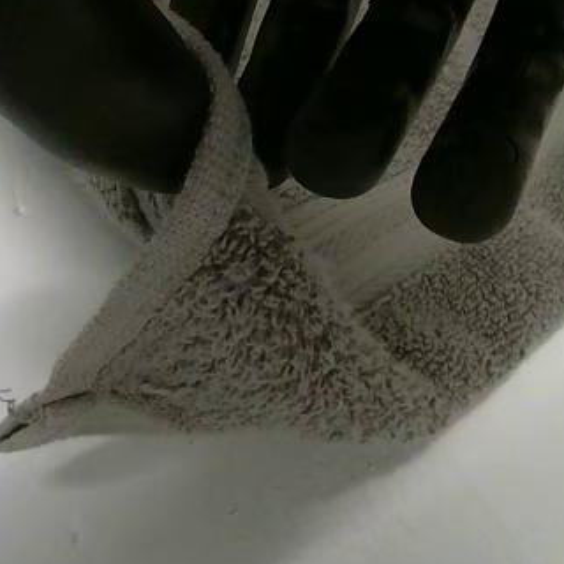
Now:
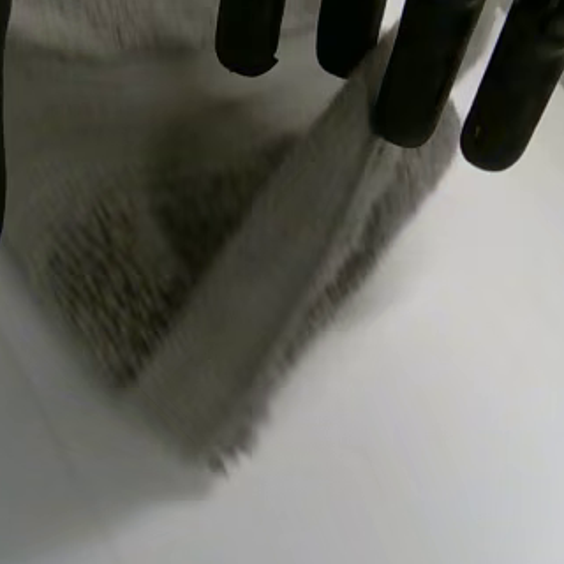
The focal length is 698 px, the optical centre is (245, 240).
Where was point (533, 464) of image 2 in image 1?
out of view
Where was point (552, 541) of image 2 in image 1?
out of view
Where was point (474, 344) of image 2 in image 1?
out of view
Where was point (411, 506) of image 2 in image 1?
out of view
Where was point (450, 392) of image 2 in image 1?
out of view
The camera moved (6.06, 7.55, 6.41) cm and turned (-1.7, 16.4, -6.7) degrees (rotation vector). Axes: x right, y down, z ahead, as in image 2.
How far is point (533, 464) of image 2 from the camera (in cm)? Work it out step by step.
Match in image 1: out of view, so can't triangulate
Estimated depth ≈ 29.5 cm
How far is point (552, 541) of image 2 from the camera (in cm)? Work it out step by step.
Match in image 1: out of view, so can't triangulate
Estimated depth ≈ 28.3 cm
